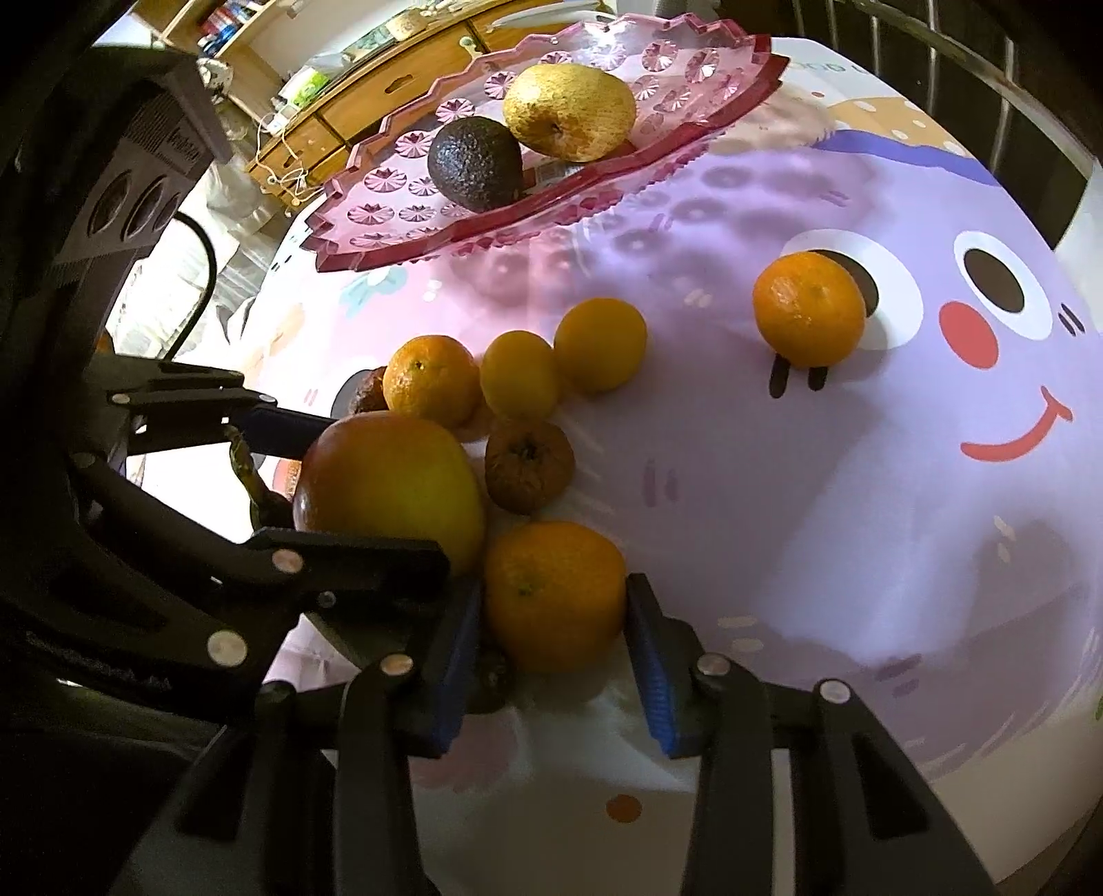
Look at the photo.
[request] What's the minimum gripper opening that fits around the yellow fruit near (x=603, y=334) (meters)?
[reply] I'd estimate 0.032 meters.
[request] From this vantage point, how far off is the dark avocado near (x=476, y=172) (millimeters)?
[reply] 181 millimeters, roughly.
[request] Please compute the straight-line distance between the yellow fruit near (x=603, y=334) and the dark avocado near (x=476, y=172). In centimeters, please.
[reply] Around 13.6 centimeters, point to point.
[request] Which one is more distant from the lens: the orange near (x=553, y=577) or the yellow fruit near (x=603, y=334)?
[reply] The yellow fruit is the more distant one.
